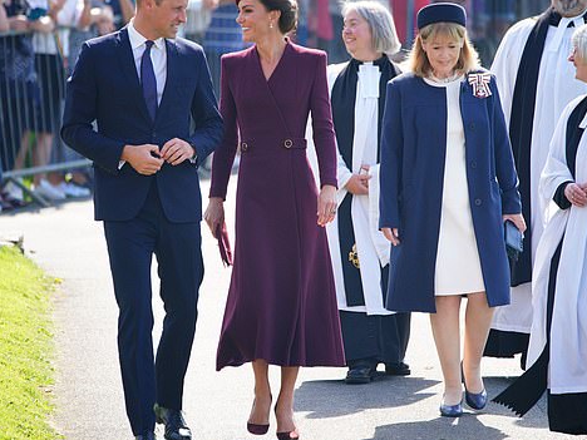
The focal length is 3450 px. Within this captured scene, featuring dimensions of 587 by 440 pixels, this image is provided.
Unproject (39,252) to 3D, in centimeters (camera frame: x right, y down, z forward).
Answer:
(-189, 24, 2570)

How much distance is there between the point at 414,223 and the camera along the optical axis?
17044mm

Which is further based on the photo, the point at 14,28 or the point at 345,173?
the point at 14,28

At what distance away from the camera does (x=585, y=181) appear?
15.4 metres

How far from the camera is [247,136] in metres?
16.0

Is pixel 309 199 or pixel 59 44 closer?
pixel 309 199

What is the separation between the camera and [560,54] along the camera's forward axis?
18519mm

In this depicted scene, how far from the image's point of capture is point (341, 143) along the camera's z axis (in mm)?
19403

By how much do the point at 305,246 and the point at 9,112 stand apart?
46.2ft

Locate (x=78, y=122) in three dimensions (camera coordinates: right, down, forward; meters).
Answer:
(-0.96, -0.44, 15.36)

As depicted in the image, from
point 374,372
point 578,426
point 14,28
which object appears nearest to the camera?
point 578,426

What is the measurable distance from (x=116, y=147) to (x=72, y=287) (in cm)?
831

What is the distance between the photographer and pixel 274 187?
15.9 m

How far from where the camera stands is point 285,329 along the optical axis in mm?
15761

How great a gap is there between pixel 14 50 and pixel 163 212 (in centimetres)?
1425

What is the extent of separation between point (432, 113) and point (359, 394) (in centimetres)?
182

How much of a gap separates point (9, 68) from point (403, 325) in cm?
1085

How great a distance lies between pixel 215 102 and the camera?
1582cm

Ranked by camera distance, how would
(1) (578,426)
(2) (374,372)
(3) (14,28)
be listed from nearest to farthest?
(1) (578,426) → (2) (374,372) → (3) (14,28)

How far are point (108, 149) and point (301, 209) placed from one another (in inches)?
47.7

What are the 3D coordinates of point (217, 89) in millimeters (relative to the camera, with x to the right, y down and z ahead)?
(-783, -1346, 35561)

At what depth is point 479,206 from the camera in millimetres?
16933

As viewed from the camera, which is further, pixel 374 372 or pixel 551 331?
pixel 374 372
